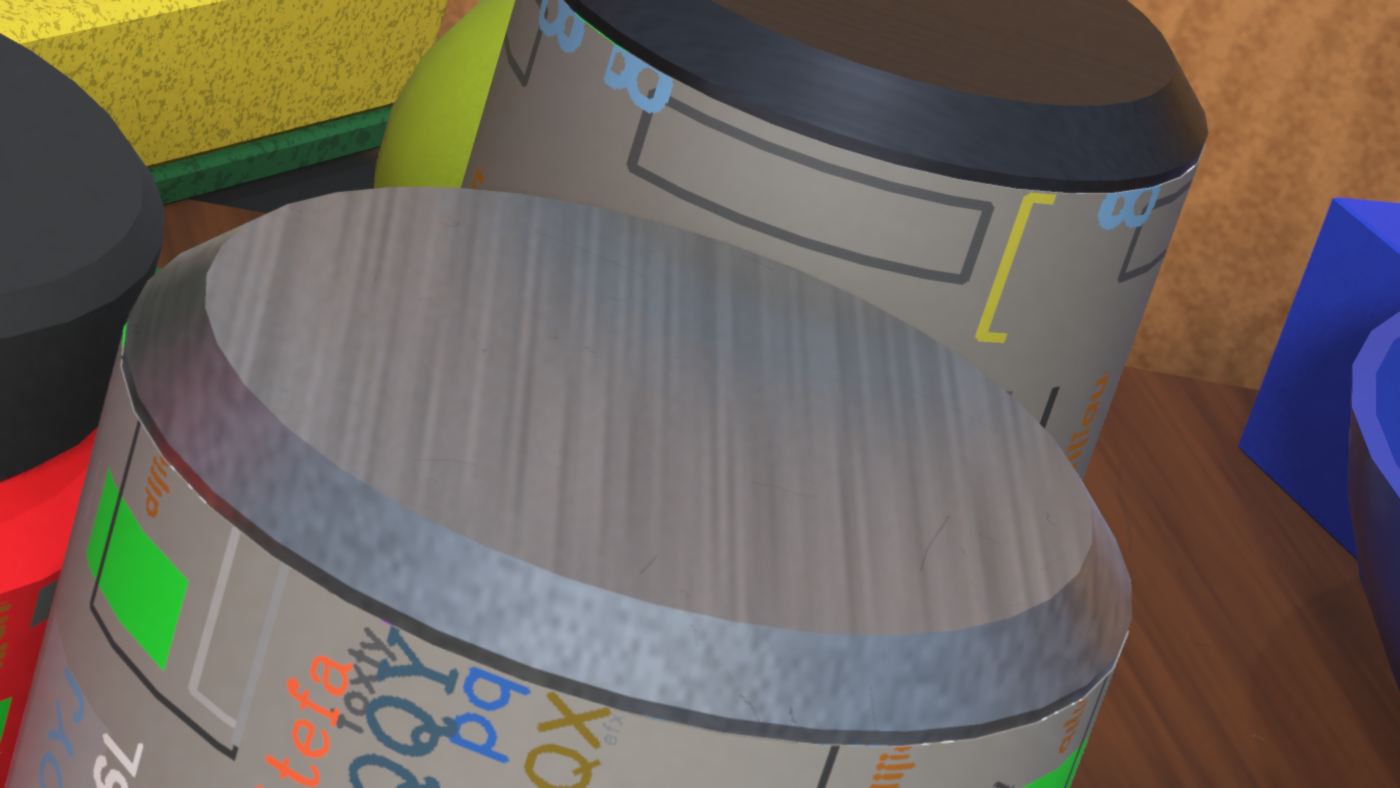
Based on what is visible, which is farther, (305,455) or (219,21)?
(219,21)

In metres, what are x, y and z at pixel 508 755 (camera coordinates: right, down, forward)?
(-0.011, 0.020, 0.240)

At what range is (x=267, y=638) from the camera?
0.244 m

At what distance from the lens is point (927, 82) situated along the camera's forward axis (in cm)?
29.9

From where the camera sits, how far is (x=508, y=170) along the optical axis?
12.33 inches

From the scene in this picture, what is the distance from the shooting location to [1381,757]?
538 mm

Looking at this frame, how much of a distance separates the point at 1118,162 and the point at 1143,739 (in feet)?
0.748

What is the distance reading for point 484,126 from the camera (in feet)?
1.050

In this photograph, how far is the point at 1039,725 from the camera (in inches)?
9.95

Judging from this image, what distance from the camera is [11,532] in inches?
10.99

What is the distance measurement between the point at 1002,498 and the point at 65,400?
2.44 inches

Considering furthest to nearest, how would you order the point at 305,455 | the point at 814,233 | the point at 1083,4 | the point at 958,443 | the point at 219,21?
the point at 219,21, the point at 1083,4, the point at 814,233, the point at 958,443, the point at 305,455

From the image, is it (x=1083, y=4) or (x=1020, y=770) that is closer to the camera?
(x=1020, y=770)

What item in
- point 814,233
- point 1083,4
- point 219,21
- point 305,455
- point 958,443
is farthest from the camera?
point 219,21

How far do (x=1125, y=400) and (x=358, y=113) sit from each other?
120mm

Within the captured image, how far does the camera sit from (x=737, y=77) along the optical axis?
298mm

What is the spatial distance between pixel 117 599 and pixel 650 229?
2.11 inches

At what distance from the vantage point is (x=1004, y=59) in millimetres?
308

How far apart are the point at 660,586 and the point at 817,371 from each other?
1.51 inches

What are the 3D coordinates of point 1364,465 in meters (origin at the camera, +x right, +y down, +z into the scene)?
(0.077, 0.008, 0.494)

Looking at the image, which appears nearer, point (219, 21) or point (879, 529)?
point (879, 529)

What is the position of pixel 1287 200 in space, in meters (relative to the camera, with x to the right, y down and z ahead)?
(0.134, -0.044, 0.967)

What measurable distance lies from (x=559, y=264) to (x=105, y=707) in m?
0.046
